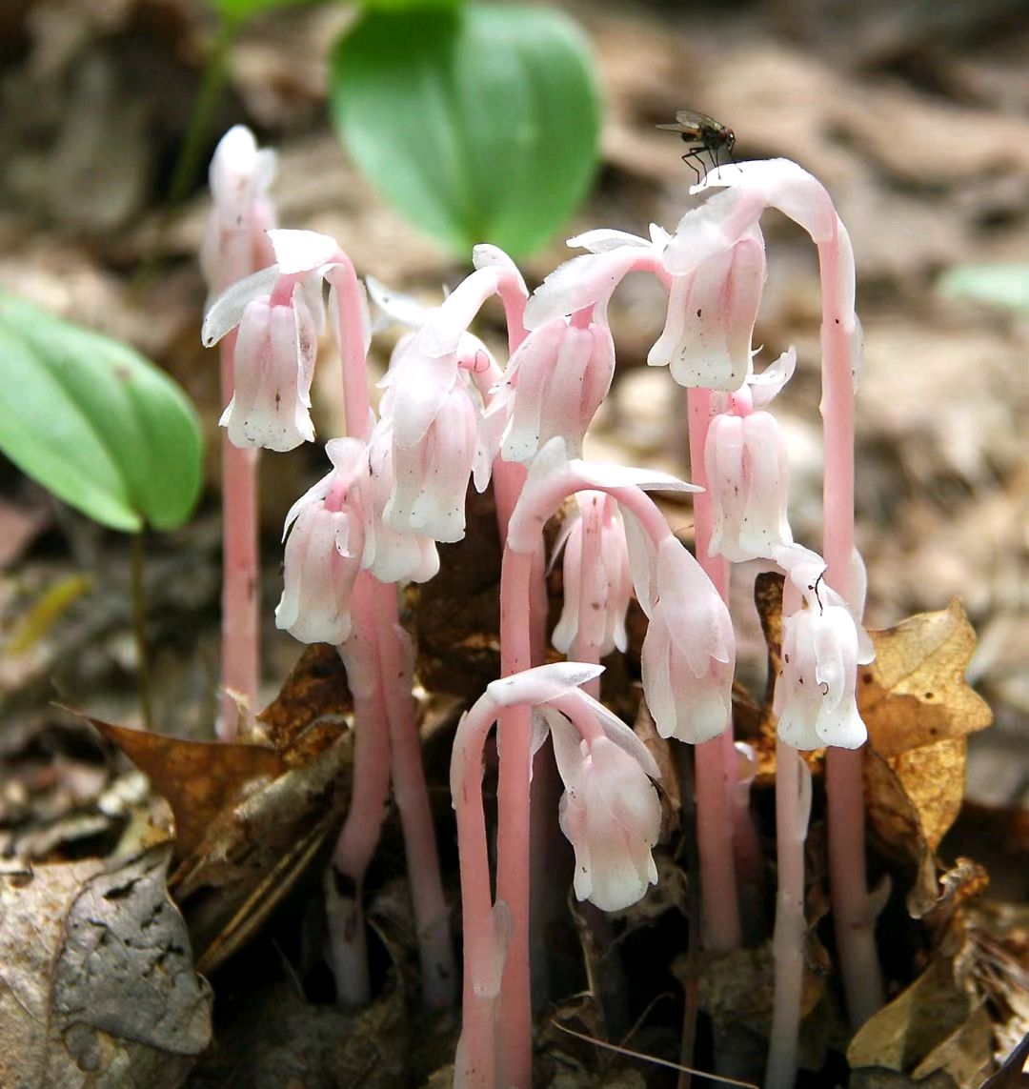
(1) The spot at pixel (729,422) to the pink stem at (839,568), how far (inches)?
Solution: ~1.1 in
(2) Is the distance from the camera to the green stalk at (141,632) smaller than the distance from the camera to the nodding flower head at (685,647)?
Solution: nope
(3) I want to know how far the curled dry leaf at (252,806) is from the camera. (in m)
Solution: ~0.301 m
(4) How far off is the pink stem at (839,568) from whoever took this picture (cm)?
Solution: ~27.5 cm
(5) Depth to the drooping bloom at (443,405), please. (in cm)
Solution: ~24.9 cm
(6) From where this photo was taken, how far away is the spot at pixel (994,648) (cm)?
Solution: ~44.1 cm
